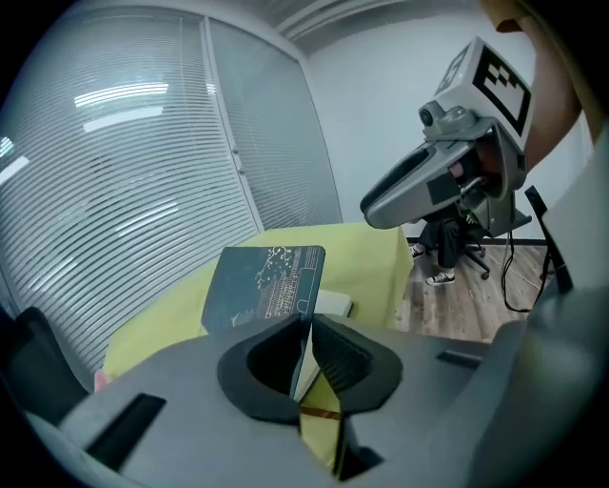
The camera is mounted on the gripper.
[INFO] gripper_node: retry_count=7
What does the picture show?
A gripper holds a dark blue book or notebook over a table with a yellow-green cloth, with another gripper device at the right and window blinds behind.
If you measured straight from pixel <388, 125> to the point at <335, 302> with a ruler, what would you get? Give it in centimetres. No need to be exact.
165
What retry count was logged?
The logged retry count was 7.
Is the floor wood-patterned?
Yes, it is.
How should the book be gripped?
Firmly by its edge, without bending it.
Is the point at <335, 302> farther from the camera than pixel <190, 128>, or is it the other way around?
pixel <190, 128>
